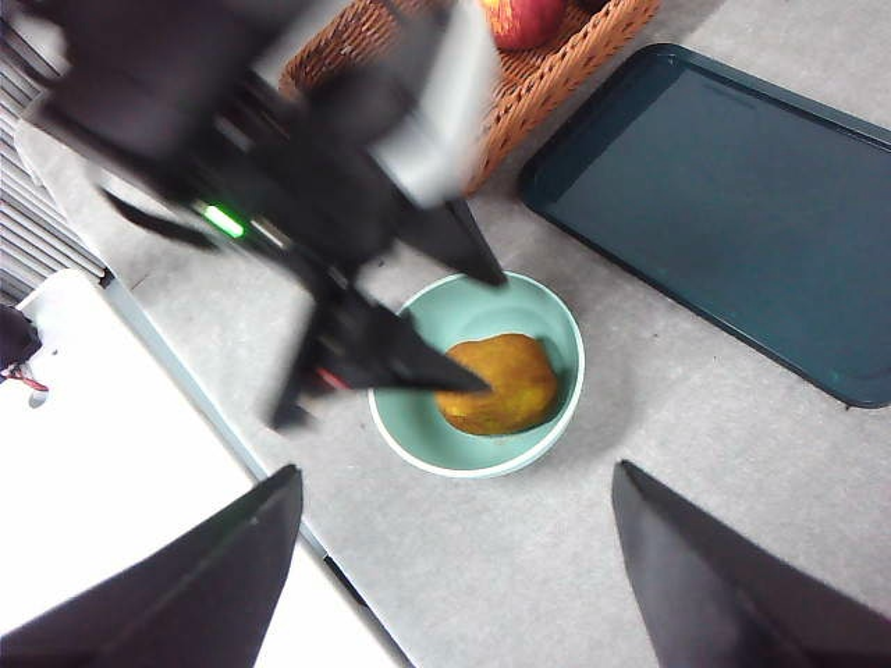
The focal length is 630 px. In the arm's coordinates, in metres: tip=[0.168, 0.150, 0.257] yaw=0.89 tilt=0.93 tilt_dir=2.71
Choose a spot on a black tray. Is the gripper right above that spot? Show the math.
Black tray: at (734, 191)
Where the gripper would land: (596, 615)
Error right in the picture ≈ 0.111 m
Error up in the picture ≈ 0.241 m
Picture right, in the arm's axes = (cos(yaw), sin(yaw)) = (cos(0.89), sin(0.89)) = (0.629, 0.777)
Picture up, in the arm's axes = (-sin(yaw), cos(yaw)) = (-0.777, 0.629)
Move = error right × picture right + error up × picture up = 0.111 × (0.629, 0.777) + 0.241 × (-0.777, 0.629) = (-0.117, 0.238) m
New position = tip + move = (0.168, 0.150) + (-0.117, 0.238) = (0.051, 0.388) m
Distance to move = √((-0.117)² + 0.238²) = 0.265 m
Lined up (within 0.02 m)? 0.265 ≥ 0.02, so no
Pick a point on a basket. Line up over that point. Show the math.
Basket: at (539, 77)
Where the gripper would land: (596, 615)
Error right in the picture ≈ 0.003 m
Error up in the picture ≈ 0.308 m
Picture right, in the arm's axes = (cos(yaw), sin(yaw)) = (cos(0.89), sin(0.89)) = (0.629, 0.777)
Picture up, in the arm's axes = (-sin(yaw), cos(yaw)) = (-0.777, 0.629)
Move = error right × picture right + error up × picture up = 0.003 × (0.629, 0.777) + 0.308 × (-0.777, 0.629) = (-0.237, 0.196) m
New position = tip + move = (0.168, 0.150) + (-0.237, 0.196) = (-0.069, 0.346) m
Distance to move = √((-0.237)² + 0.196²) = 0.308 m
Lined up before moving (within 0.02 m)? 0.308 ≥ 0.02, so no
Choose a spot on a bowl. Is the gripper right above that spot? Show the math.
Bowl: at (455, 309)
Where the gripper would land: (596, 615)
Error right in the picture ≈ -0.062 m
Error up in the picture ≈ 0.164 m
Picture right, in the arm's axes = (cos(yaw), sin(yaw)) = (cos(0.89), sin(0.89)) = (0.629, 0.777)
Picture up, in the arm's axes = (-sin(yaw), cos(yaw)) = (-0.777, 0.629)
Move = error right × picture right + error up × picture up = -0.062 × (0.629, 0.777) + 0.164 × (-0.777, 0.629) = (-0.166, 0.055) m
New position = tip + move = (0.168, 0.150) + (-0.166, 0.055) = (0.002, 0.205) m
Distance to move = √((-0.166)² + 0.055²) = 0.175 m
Lined up (within 0.02 m)? 0.175 ≥ 0.02, so no
